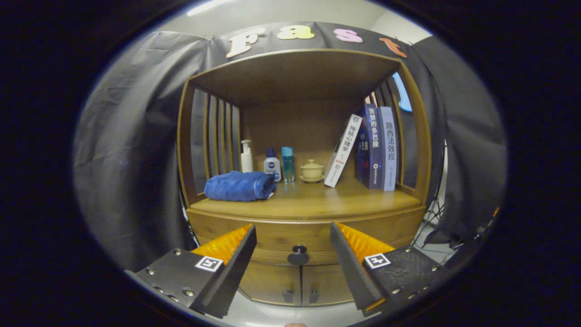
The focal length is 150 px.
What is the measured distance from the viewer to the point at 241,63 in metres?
0.24

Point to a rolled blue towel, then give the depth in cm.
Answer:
(239, 185), 32.4 cm

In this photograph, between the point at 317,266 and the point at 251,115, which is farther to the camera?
the point at 251,115

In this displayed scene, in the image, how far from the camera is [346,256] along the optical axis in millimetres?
88

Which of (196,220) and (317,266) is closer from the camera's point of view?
(317,266)

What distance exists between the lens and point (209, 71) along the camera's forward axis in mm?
238

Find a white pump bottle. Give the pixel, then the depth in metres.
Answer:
(246,156), 0.521 metres

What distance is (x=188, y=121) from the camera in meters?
0.28

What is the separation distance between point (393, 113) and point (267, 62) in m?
0.35

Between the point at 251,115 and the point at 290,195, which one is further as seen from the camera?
the point at 251,115

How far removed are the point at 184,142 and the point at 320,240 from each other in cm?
38.2

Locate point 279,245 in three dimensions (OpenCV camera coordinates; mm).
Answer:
(-27, 168, 251)

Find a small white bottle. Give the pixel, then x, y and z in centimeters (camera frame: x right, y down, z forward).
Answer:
(272, 165), at (-7.6, -1.5, 52.6)

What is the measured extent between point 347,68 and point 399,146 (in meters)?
0.27

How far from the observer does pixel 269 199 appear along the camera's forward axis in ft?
1.16

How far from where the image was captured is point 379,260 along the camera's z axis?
0.203 feet

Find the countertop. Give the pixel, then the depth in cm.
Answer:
[317, 202], 31.2 cm

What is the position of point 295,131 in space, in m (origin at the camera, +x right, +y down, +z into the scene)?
(0.006, -0.175, 0.569)

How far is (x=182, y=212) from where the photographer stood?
57.4 centimetres

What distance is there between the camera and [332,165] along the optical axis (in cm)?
42.1

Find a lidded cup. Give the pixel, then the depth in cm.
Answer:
(312,170), 47.6 cm

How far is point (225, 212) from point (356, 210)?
0.26 metres
